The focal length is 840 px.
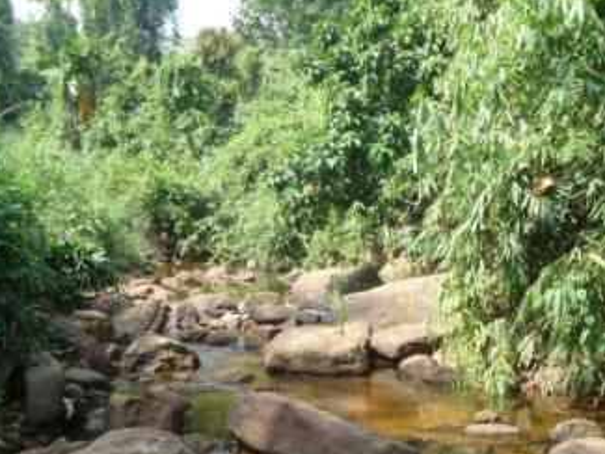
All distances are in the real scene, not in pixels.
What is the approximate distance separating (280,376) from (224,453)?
2.36 meters

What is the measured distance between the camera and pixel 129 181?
16.3 meters

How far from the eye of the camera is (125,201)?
15736 mm

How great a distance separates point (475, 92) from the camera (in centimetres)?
608

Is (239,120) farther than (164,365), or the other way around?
(239,120)

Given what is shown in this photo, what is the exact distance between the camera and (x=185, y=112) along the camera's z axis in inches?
837

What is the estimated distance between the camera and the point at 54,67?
2430 cm

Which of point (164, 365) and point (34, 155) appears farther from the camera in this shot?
point (34, 155)

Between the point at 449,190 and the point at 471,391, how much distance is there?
1829 mm

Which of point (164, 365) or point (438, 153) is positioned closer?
point (438, 153)

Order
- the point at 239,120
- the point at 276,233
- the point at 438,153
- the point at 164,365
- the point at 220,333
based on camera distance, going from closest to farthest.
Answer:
the point at 438,153 < the point at 164,365 < the point at 220,333 < the point at 276,233 < the point at 239,120

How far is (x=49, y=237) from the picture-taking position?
27.7 feet

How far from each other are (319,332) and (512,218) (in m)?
2.83

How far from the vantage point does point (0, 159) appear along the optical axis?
7279 mm

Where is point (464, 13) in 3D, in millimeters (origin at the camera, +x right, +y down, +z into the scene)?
(1443, -1891, 7465)

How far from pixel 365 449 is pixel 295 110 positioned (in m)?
11.6

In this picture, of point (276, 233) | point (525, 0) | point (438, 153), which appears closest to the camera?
point (525, 0)

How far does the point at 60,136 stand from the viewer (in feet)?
70.4

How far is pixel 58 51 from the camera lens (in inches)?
976

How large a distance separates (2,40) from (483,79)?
23407mm

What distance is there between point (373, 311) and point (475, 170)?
10.0 feet

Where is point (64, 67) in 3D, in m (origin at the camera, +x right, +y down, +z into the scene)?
(-6.16, -4.11, 22.33)

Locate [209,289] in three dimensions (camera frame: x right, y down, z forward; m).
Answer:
(-1.50, 1.02, 13.65)
